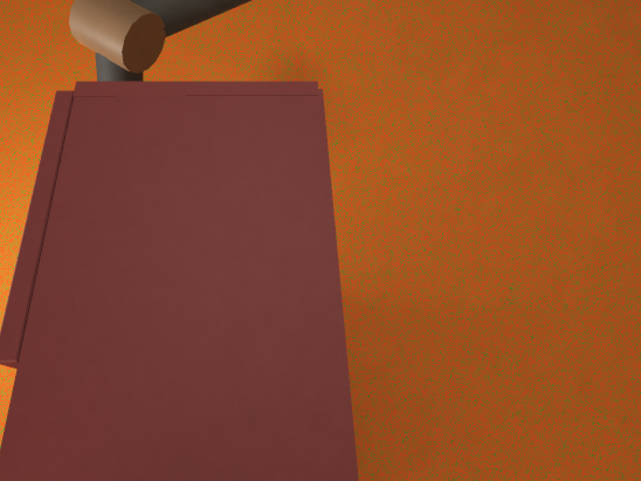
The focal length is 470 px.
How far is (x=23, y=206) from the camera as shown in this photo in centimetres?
91.7

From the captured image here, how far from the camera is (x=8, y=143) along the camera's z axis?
966mm

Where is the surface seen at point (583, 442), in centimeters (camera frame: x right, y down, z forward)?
(45.1, 34.6, 87.8)

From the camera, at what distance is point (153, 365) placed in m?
0.277

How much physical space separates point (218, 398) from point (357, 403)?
62.5 cm

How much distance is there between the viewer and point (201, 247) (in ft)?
1.008

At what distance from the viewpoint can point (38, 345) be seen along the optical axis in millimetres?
273

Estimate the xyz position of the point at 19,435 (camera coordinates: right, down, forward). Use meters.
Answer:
(-0.166, 0.107, 0.256)

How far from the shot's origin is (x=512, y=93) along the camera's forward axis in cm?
116.6

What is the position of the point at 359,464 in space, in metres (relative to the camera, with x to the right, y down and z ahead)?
(0.063, 0.370, 0.822)

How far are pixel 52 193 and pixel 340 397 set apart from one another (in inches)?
9.23

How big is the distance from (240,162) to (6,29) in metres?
1.147

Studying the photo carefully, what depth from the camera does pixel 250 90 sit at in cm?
35.9

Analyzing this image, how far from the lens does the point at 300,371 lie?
0.286 m

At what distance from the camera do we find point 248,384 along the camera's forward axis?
0.918 ft
